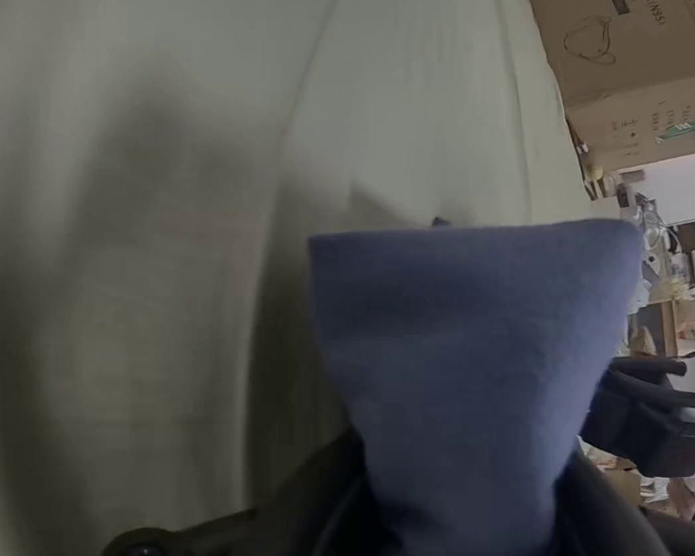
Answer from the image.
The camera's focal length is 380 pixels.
**Is the point at (302,22) in excess of 9 centimeters from the lens?**
yep

**Let me check the distance from the point at (302,22) to the point at (318,35). Use centimeters. Leave out the unit.**
0.9

**Depth reading at the point at (529,440) (centimeters)? Leave out the unit.**
5.6

**I need to know which of the point at (630,44) and the point at (318,35) is farther from the camera.**
point at (630,44)

